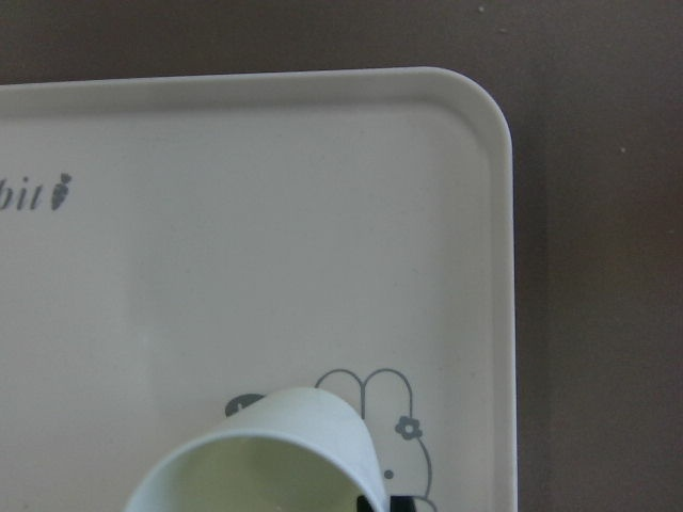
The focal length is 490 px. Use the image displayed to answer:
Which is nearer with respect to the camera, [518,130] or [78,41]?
[518,130]

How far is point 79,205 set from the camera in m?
0.221

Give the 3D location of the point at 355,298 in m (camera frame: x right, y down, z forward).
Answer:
(0.005, 0.018, 0.208)

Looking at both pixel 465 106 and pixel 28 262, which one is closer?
pixel 465 106

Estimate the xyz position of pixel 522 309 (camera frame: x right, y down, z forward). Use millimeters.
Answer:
(74, 23, 202)

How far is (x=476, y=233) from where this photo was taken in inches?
8.01

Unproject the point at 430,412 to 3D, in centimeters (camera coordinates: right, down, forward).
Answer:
(3.6, 6.5, 20.3)

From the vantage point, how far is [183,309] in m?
0.215

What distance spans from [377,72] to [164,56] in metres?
0.097

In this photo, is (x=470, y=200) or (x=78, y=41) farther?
(x=78, y=41)

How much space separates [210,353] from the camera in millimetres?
213

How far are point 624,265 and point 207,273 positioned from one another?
0.173m

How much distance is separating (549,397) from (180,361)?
0.508 ft

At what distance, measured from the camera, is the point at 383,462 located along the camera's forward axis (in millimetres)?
203

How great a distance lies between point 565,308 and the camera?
0.658 ft

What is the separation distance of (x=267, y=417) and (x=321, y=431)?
0.022 metres

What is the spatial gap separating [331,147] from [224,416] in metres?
0.124

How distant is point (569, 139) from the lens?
0.203 meters

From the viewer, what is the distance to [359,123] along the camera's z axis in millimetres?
210

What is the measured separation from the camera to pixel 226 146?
0.216m

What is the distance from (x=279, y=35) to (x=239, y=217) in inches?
3.22
